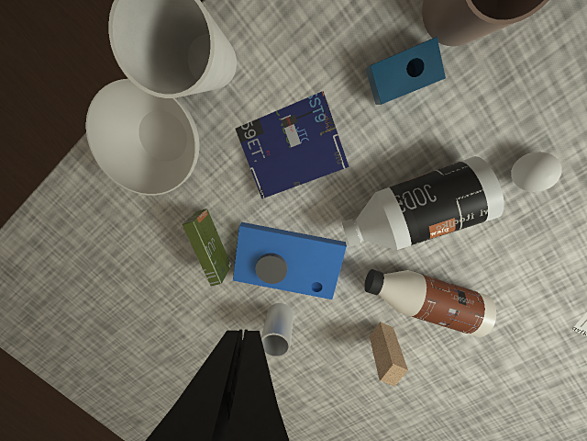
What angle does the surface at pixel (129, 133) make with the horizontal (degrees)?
43
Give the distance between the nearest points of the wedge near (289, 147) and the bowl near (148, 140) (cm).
4.5
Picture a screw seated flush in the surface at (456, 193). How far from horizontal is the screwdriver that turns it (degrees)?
61
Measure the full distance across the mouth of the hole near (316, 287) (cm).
1.6
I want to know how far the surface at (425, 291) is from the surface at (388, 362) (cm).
10.0
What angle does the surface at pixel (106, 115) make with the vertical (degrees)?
26
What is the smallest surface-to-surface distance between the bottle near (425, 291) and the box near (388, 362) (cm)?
4.5
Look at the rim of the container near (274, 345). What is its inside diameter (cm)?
3.5
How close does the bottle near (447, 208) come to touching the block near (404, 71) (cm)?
8.5
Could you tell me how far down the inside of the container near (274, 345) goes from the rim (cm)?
6.0
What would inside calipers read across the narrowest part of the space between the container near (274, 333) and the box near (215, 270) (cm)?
8.4
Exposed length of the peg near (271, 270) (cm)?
0.8
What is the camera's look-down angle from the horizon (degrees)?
69
